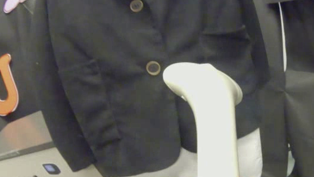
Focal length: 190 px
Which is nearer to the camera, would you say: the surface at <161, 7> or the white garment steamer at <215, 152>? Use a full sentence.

Between the surface at <161, 7> and the white garment steamer at <215, 152>, the one closer to the camera is the white garment steamer at <215, 152>.

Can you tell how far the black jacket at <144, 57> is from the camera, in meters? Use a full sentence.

The black jacket at <144, 57> is at a depth of 0.314 m.

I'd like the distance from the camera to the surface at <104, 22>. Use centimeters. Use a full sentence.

Looking through the camera, the surface at <104, 22> is about 30.2 cm away.

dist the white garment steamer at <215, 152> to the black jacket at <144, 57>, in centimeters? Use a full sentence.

The distance separating the white garment steamer at <215, 152> and the black jacket at <144, 57> is roughly 23.1 cm.

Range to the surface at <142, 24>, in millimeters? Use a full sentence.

The surface at <142, 24> has a depth from the camera of 305 mm.

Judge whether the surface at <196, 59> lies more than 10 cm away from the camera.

yes

